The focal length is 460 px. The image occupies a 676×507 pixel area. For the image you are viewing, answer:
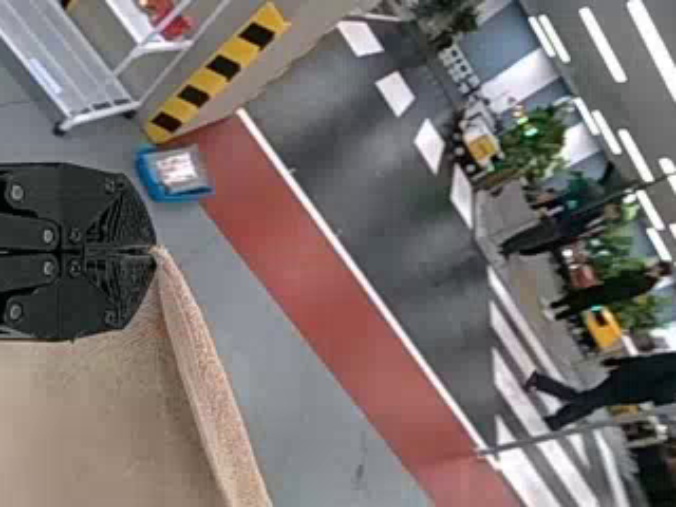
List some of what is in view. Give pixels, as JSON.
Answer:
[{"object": "towel", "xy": [91, 421]}]

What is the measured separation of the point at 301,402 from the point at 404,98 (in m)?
6.13

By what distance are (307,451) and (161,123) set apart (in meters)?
1.53

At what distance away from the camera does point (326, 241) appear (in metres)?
2.89

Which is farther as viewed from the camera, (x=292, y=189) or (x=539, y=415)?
(x=539, y=415)

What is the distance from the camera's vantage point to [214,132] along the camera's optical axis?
243.8cm

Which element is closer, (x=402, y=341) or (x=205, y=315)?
(x=205, y=315)

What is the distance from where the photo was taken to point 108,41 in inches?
71.11

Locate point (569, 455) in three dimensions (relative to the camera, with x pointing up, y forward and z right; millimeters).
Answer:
(-2170, 5057, 2473)

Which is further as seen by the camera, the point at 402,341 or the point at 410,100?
the point at 410,100

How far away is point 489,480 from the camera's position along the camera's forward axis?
317.7 centimetres

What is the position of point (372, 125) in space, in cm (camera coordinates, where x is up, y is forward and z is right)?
(140.0, 503.4, 37.0)

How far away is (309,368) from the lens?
215.2 centimetres

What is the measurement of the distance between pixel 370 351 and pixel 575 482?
346.7cm

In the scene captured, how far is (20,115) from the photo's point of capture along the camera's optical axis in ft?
4.96

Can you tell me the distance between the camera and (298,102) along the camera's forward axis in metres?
3.63

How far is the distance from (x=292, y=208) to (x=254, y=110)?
74.9 centimetres

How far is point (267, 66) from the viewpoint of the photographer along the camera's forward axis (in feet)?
7.01
